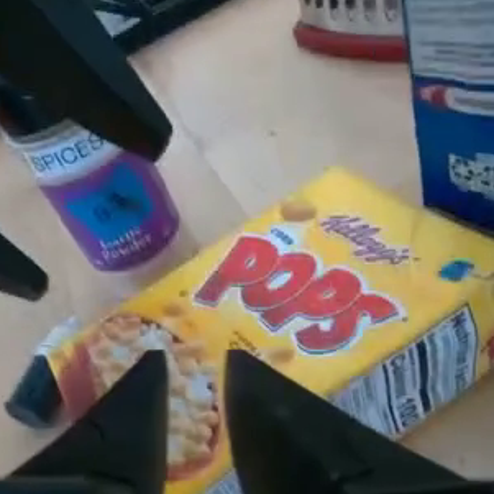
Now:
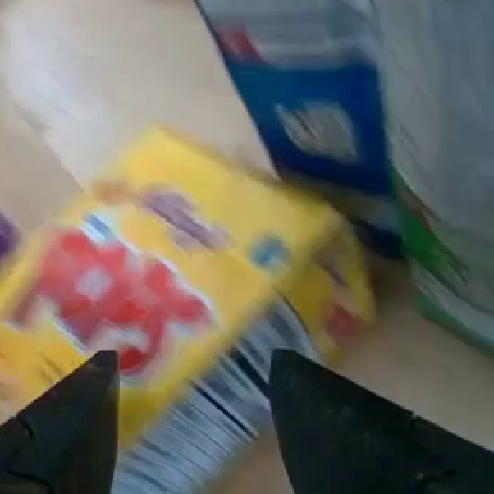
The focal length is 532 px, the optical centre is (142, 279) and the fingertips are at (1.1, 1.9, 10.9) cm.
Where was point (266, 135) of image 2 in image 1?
[431, 179]
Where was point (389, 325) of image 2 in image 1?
out of view
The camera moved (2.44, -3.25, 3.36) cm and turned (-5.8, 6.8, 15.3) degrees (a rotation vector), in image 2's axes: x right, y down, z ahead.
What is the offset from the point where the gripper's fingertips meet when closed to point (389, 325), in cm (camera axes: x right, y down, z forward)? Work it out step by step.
In image 1: out of view, so can't triangulate
Depth by eye ≈ 13.5 cm
Right of the camera = (x - centre x) * depth / focal length = (389 - 142) * 13.5 / 532 = 6.3 cm
Down from the camera = (y - centre y) * depth / focal length = (325 - 279) * 13.5 / 532 = 1.2 cm
Offset = (right, down, depth) - fingertips = (6.3, 1.2, 13.5) - (1.1, 1.9, 10.9) = (5.2, -0.7, 2.6) cm
Between the fingers? no
